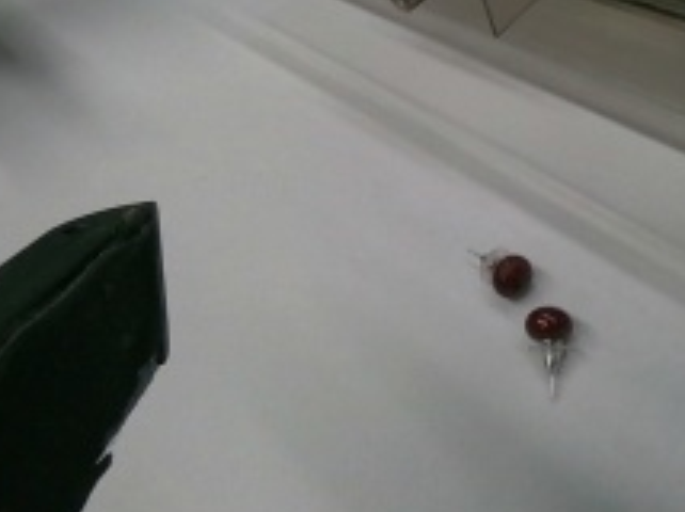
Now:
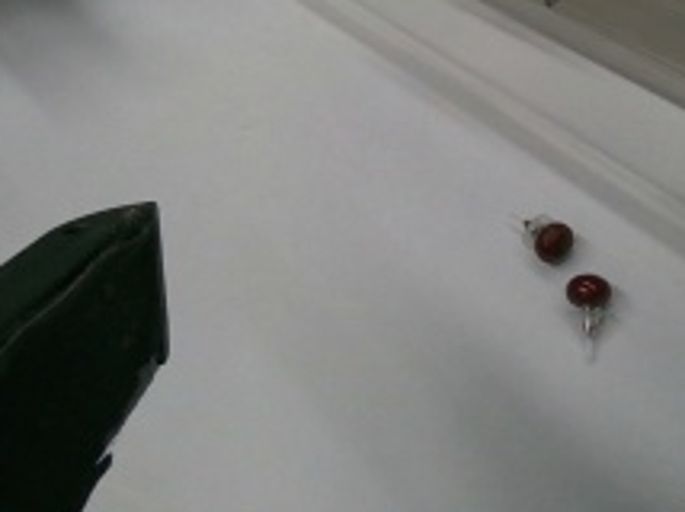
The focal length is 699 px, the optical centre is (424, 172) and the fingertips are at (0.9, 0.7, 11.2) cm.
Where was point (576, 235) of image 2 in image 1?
[534, 267]
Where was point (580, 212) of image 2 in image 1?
[540, 244]
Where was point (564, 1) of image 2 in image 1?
[512, 30]
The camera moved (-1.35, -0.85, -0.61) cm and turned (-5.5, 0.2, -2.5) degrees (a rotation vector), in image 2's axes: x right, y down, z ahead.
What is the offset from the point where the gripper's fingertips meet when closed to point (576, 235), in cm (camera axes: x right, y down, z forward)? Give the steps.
Match in image 1: (534, 267)
Lens distortion: small
Corrected for the turn = (534, 267) rotated by (5.5, -0.2, 2.5) degrees = (528, 204)
Shift in x = 528 − 576 = -48 px
Pixels from centre = 528 − 424 = 104 px
Depth = (focal length × move right − pixels from centre × move ahead) ÷ shift = (699 × (-1.35) − 104 × (-0.61)) ÷ (-48) = (-943.65 − (-63.44)) ÷ (-48) = -880.21 ÷ (-48) = 18.3 cm
Right of the camera = (x − centre x) × depth ÷ focal length = (576 − 424) × 18.3 ÷ 699 = 4.0 cm
Down from the camera = (y − centre y) × depth ÷ focal length = (235 − 172) × 18.3 ÷ 699 = 1.6 cm
From the fingertips = (right, down, depth) − fingertips = (4.0, 1.6, 18.3) − (0.9, 0.7, 11.2) = (3.1, 0.9, 7.1) cm
Between the fingers? no
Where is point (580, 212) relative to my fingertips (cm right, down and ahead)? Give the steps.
Match in image 1: (540, 244)
Lens distortion: small
Corrected for the turn = (540, 244) rotated by (5.5, -0.2, 2.5) degrees = (535, 182)
Shift in x = 535 − 580 = -45 px
Pixels from centre = 535 − 424 = 111 px
Depth = (focal length × move right − pixels from centre × move ahead) ÷ shift = (699 × (-1.35) − 111 × (-0.61)) ÷ (-45) = (-943.65 − (-67.71)) ÷ (-45) = -875.94 ÷ (-45) = 19.5 cm
Right of the camera = (x − centre x) × depth ÷ focal length = (580 − 424) × 19.5 ÷ 699 = 4.4 cm
Down from the camera = (y − centre y) × depth ÷ focal length = (212 − 172) × 19.5 ÷ 699 = 1.1 cm
From the fingertips = (right, down, depth) − fingertips = (4.4, 1.1, 19.5) − (0.9, 0.7, 11.2) = (3.5, 0.4, 8.3) cm
Between the fingers? no
